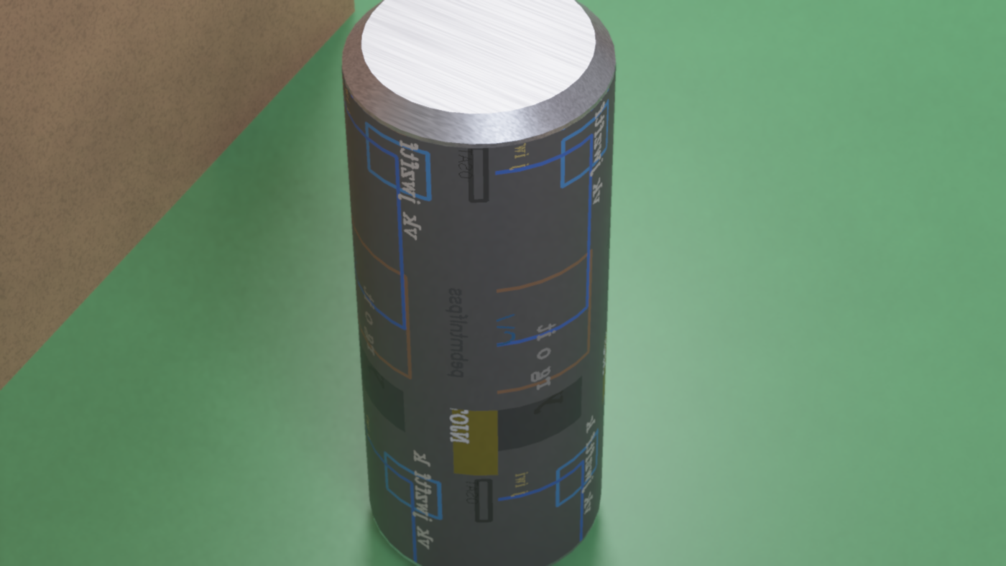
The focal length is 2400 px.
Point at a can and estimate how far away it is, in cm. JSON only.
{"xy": [481, 271], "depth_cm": 46.7}
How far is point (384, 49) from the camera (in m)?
0.460
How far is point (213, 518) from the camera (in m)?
0.550
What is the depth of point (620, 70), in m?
0.671
